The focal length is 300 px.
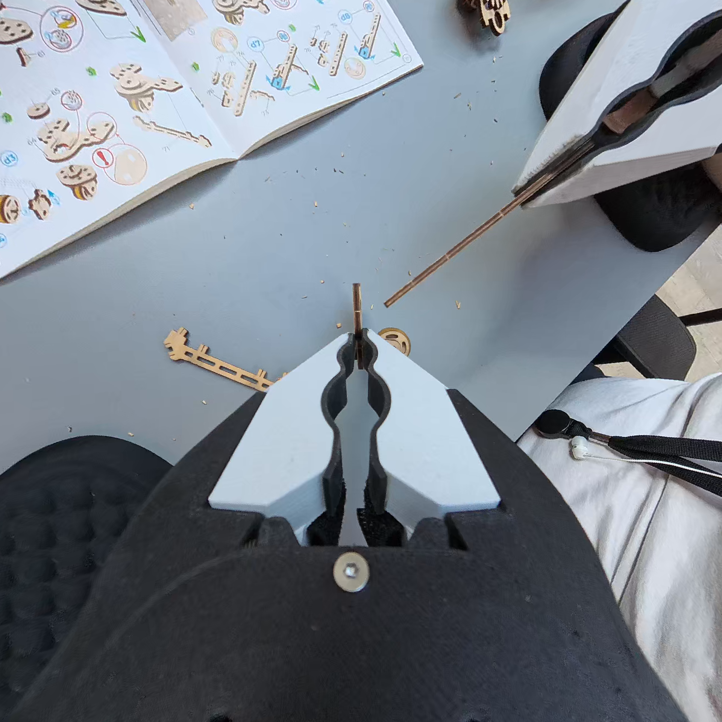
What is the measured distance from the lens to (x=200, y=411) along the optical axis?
17.9 centimetres

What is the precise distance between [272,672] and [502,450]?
0.06m

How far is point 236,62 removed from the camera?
0.18 m

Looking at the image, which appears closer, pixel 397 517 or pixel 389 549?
pixel 389 549

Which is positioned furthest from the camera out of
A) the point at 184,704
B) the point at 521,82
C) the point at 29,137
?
the point at 521,82

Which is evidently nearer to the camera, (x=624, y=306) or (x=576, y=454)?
(x=624, y=306)

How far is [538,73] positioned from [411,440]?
32.2 cm

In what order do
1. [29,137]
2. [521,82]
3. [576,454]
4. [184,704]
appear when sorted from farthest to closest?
[576,454] → [521,82] → [29,137] → [184,704]

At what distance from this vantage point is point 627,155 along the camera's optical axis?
113mm

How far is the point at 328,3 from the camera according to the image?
0.20m

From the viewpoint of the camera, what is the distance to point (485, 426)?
0.08 m

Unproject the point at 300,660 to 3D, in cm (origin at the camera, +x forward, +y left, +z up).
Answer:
(4.1, 0.8, -4.1)

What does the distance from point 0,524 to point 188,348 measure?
113 millimetres

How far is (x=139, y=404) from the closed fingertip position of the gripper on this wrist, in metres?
0.13

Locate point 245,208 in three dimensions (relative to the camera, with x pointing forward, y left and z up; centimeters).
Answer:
(18.8, 7.2, 9.5)

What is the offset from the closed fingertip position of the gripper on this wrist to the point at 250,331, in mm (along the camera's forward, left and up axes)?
(34, 68, 4)

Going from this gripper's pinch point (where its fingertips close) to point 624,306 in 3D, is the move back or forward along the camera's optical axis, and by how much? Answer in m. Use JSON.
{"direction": "forward", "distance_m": 0.099}

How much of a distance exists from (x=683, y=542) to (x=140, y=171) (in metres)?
0.42

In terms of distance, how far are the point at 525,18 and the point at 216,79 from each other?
0.805 ft

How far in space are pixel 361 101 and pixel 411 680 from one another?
27.6 cm

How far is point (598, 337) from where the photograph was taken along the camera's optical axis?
24.5cm

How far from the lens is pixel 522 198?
123mm

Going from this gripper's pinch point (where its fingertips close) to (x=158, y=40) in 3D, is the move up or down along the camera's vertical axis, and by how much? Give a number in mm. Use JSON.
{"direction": "up", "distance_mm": 174}

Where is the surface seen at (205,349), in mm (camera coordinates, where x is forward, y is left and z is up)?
(178, 91, 7)

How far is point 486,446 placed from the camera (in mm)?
77

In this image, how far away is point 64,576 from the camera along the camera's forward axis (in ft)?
0.48

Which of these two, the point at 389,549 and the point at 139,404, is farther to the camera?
the point at 139,404
